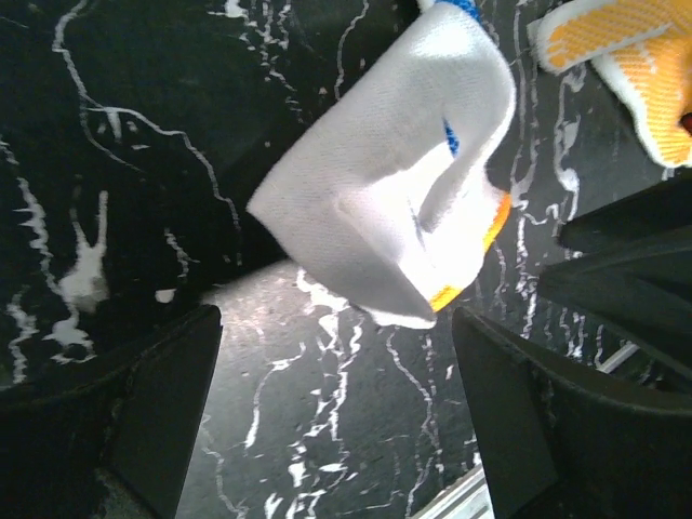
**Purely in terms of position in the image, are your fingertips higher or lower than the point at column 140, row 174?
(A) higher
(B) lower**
(B)

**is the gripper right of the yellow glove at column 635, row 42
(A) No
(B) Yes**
(A)

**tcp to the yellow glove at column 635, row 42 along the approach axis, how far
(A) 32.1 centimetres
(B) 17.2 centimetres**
(B)

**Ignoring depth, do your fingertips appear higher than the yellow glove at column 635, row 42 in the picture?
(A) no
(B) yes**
(A)

